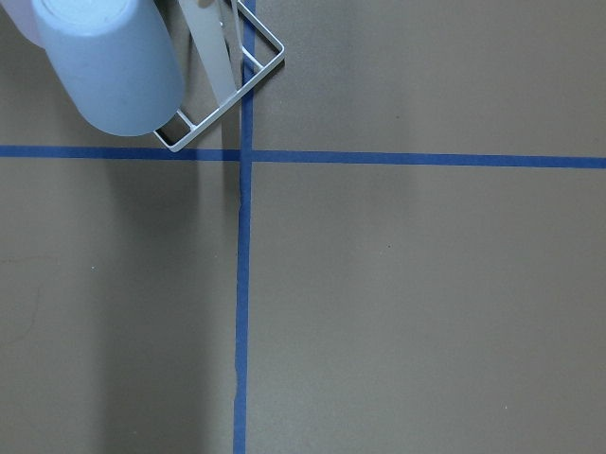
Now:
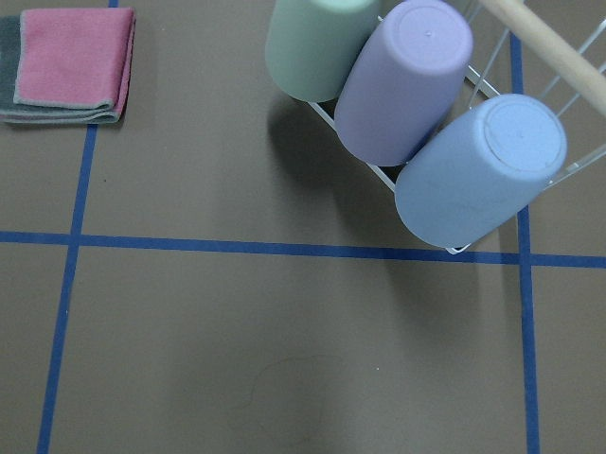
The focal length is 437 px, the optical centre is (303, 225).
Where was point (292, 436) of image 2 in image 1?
[6, 336]
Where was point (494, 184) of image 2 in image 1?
[59, 42]
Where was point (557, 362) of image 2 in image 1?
[271, 253]
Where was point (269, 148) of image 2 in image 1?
out of view
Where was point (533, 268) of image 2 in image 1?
[253, 163]
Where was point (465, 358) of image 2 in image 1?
[182, 253]
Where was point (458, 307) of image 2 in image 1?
[177, 204]
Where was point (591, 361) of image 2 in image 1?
[303, 251]
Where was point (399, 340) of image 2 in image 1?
[116, 239]
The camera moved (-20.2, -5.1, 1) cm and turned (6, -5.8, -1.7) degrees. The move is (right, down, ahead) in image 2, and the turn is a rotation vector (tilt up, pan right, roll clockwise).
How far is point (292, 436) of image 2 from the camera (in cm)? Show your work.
Same point in image 1: (6, 336)
Lens distortion: small
Corrected for the turn = (6, 336) rotated by (-6, 5.8, 1.7) degrees = (55, 370)
Disparity in x = 55 - 292 = -237 px
Pixels from centre = 55 - 303 = -248 px
Depth = (focal length × move right - pixels from centre × move ahead) / disparity = (437 × (-20.2) - (-248) × 1) / (-237) = (-8827.4 - (-248)) / (-237) = -8579.4 / (-237) = 36.2 cm
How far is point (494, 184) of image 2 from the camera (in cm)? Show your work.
Same point in image 1: (59, 42)
Lens distortion: small
Corrected for the turn = (59, 42) rotated by (-6, 5.8, 1.7) degrees = (126, 95)
Disparity in x = 126 - 494 = -368 px
Pixels from centre = 126 - 303 = -177 px
Depth = (focal length × move right - pixels from centre × move ahead) / disparity = (437 × (-20.2) - (-177) × 1) / (-368) = (-8827.4 - (-177)) / (-368) = -8650.4 / (-368) = 23.5 cm
